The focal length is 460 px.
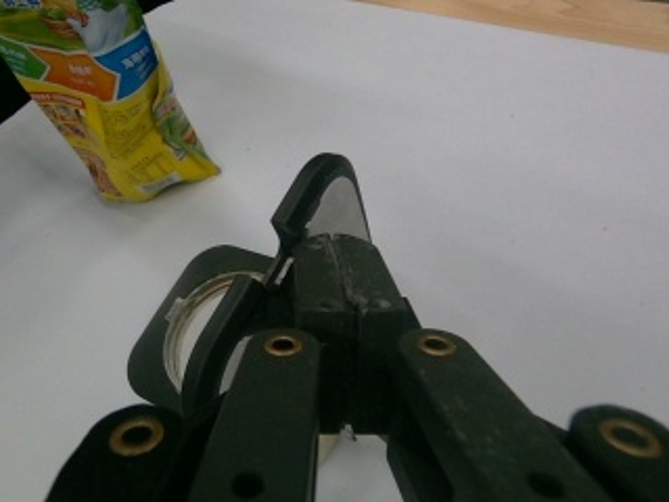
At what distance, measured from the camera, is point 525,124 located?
31.0 centimetres

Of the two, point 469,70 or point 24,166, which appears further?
point 24,166

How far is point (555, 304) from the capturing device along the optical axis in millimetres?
239

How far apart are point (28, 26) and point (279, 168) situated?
17.6 centimetres

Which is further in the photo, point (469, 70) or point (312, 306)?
point (469, 70)

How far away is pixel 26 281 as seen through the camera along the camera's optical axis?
333mm

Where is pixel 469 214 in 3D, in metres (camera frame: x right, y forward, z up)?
(0.080, 0.280, 0.022)

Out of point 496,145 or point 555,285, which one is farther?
point 496,145

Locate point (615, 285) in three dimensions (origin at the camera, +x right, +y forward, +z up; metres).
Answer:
(0.140, 0.238, -0.017)

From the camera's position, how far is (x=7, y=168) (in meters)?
0.419

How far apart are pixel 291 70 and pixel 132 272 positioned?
22.6cm

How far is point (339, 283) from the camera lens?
0.095 meters

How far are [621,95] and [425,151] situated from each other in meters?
0.127

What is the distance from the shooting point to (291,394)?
62 mm

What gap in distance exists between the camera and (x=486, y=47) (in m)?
0.362

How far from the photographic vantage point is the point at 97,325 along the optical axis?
0.969 feet

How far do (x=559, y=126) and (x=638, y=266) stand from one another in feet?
0.353

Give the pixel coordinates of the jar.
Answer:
(191, 323)
